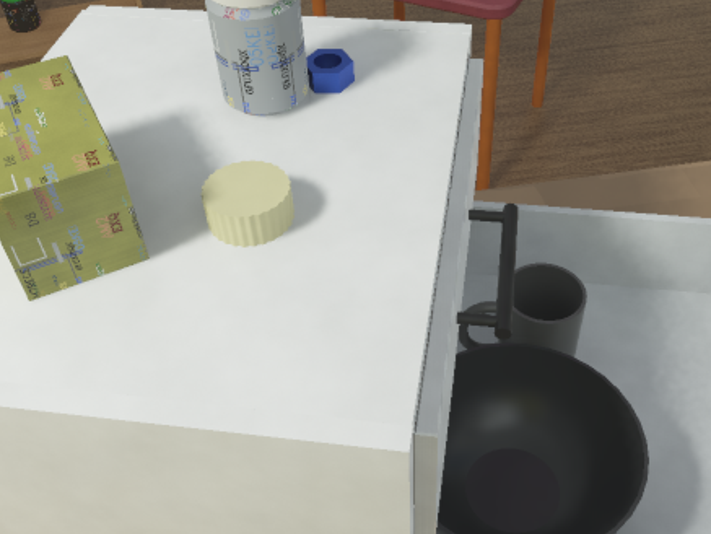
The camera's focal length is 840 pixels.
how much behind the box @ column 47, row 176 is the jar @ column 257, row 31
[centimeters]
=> 10.1 cm
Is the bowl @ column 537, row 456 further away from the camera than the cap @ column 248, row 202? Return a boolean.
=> true
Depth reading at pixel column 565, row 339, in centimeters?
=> 66.0 cm
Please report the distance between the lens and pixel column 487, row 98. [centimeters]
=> 165.7 cm
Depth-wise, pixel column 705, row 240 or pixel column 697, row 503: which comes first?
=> pixel column 697, row 503
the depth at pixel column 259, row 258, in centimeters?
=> 48.4 cm
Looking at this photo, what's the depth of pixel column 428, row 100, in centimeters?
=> 58.8 cm
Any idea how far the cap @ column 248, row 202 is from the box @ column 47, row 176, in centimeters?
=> 10.8 cm
